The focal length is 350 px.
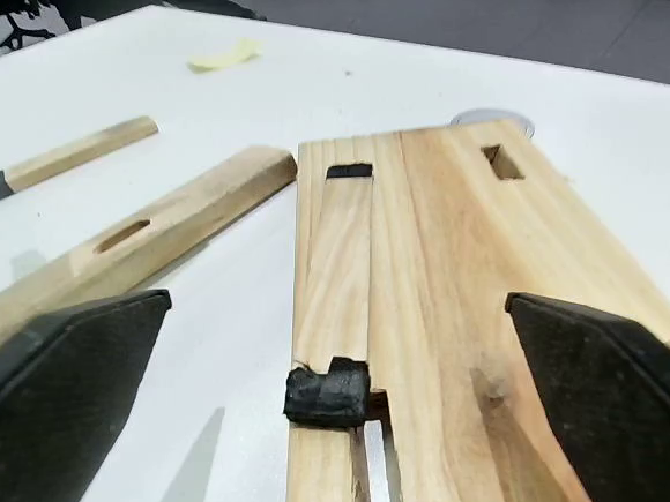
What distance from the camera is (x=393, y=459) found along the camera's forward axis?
96 millimetres

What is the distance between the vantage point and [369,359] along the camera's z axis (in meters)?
0.117

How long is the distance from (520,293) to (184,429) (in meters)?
0.126

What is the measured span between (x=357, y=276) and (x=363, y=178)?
0.073 m

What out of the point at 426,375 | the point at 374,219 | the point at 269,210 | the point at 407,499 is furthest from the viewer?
the point at 269,210

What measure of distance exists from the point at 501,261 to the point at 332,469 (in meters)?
0.105

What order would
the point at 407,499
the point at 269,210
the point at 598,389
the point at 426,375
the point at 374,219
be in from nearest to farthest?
1. the point at 598,389
2. the point at 407,499
3. the point at 426,375
4. the point at 374,219
5. the point at 269,210

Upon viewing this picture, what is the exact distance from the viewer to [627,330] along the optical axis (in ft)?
0.202

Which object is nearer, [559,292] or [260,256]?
[559,292]

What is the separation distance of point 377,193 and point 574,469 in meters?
0.143

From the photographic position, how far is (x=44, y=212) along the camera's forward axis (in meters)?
0.240

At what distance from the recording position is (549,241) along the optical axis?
0.153m

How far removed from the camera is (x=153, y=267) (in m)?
0.190

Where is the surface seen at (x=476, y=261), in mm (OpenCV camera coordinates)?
(60, 5, 147)

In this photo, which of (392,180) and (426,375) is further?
(392,180)

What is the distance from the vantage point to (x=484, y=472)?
91 millimetres

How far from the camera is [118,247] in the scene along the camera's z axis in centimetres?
18.3

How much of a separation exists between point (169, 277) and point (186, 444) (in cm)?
9.2

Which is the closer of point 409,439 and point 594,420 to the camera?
point 594,420

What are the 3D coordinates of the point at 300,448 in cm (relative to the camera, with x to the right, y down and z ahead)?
(-1.0, 5.8, 9.9)

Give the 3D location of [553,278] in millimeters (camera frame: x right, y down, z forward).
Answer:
(87, 11, 138)

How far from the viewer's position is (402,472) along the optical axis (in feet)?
0.305

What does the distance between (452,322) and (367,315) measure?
0.031 meters
